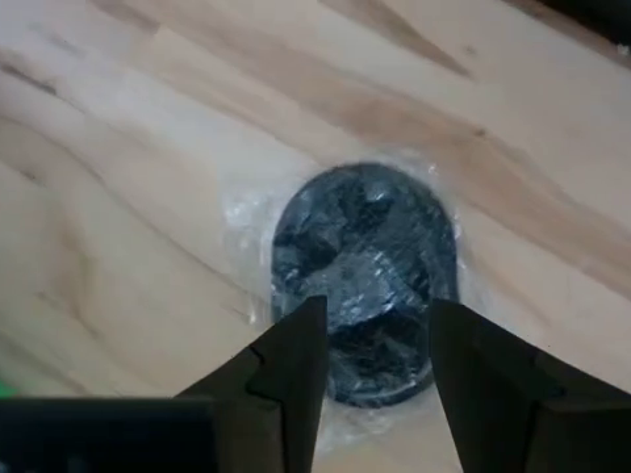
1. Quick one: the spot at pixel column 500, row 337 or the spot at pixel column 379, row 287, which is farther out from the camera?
The spot at pixel column 379, row 287 is deeper.
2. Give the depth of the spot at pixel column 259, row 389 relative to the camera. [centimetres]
About 6.1 centimetres from the camera.
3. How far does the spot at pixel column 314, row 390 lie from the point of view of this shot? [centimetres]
Roughly 8.7 centimetres.
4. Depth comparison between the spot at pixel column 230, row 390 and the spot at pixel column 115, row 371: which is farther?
The spot at pixel column 115, row 371 is more distant.
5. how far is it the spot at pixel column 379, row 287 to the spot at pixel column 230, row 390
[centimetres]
Around 11.5 centimetres.
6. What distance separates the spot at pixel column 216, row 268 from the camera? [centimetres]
It's roughly 18.1 centimetres from the lens.
